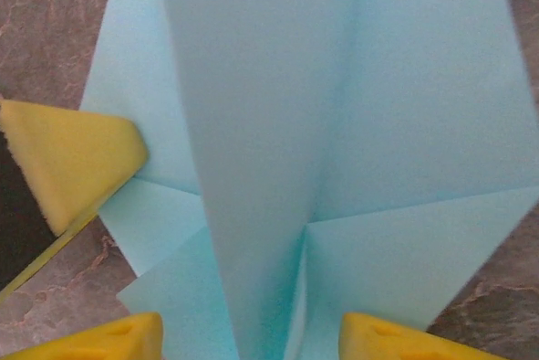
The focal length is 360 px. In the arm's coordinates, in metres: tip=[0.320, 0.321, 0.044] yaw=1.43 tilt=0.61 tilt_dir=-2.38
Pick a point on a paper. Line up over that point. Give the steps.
Paper: pixel (347, 121)
Where the gripper would land: (281, 304)
Gap right in the image ≈ 0.018 m
Gap up in the image ≈ 0.055 m
Image right, in the arm's axes = (cos(yaw), sin(yaw)) = (cos(1.43), sin(1.43)) = (0.140, 0.990)
Image up, in the arm's axes = (-sin(yaw), cos(yaw)) = (-0.990, 0.140)
Move = gap right * image right + gap up * image up = 0.018 * (0.140, 0.990) + 0.055 * (-0.990, 0.140) = (-0.052, 0.026) m
Goal = tip + move = (0.320, 0.321) + (-0.052, 0.026) = (0.268, 0.347) m
Distance to move = sqrt((-0.052)^2 + 0.026^2) = 0.058 m
Lined up before the move (within 0.02 m)? 0.058 >= 0.02, so no
